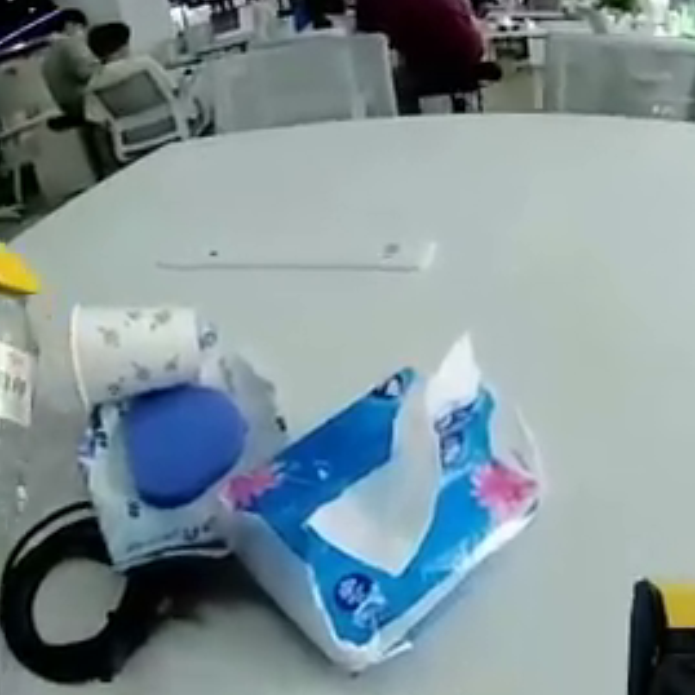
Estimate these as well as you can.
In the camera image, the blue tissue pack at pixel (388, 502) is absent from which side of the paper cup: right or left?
left

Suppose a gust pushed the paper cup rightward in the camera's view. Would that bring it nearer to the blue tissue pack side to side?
yes

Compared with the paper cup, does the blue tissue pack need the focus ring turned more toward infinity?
no

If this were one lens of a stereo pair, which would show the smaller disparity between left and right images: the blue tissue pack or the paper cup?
the paper cup

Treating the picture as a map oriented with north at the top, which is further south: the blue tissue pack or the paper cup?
the blue tissue pack

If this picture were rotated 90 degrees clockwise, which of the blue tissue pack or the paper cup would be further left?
the blue tissue pack

